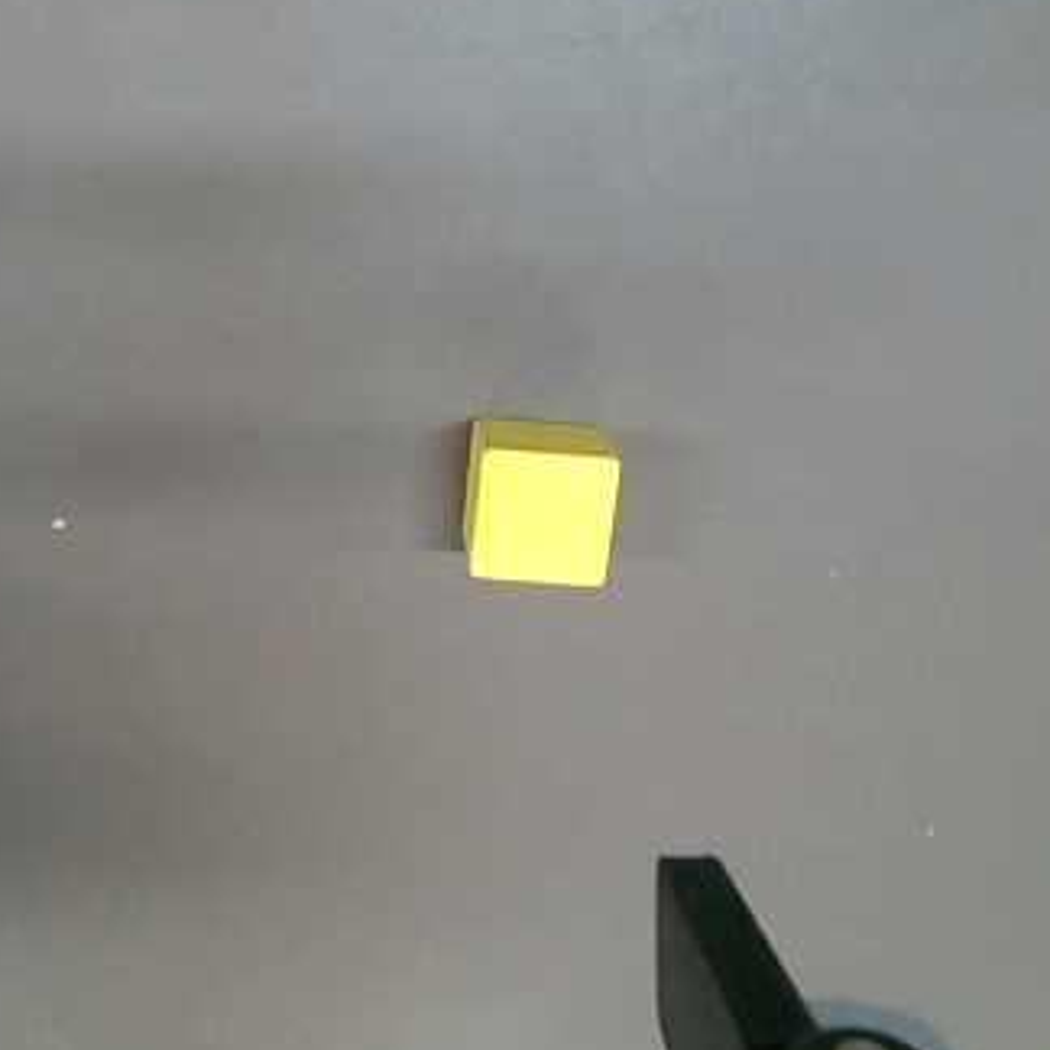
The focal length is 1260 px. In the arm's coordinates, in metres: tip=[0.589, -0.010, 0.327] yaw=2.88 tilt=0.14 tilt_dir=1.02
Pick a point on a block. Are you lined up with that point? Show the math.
Block: at (546, 478)
Where the gripper would land: (367, 367)
Gap right in the picture ≈ 0.064 m
Gap up in the picture ≈ -0.031 m
Picture right, in the arm's axes = (cos(yaw), sin(yaw)) = (cos(2.88), sin(2.88)) = (-0.966, 0.259)
Picture up, in the arm's axes = (-sin(yaw), cos(yaw)) = (-0.259, -0.966)
Move = gap right · picture right + gap up · picture up = 0.064 · (-0.966, 0.259) + (-0.031) · (-0.259, -0.966) = (-0.054, 0.047) m
Goal = tip + move = (0.589, -0.010) + (-0.054, 0.047) = (0.535, 0.037) m
Distance to move = √((-0.054)² + 0.047²) = 0.072 m
Lined up (within 0.02 m)? 0.072 ≥ 0.02, so no
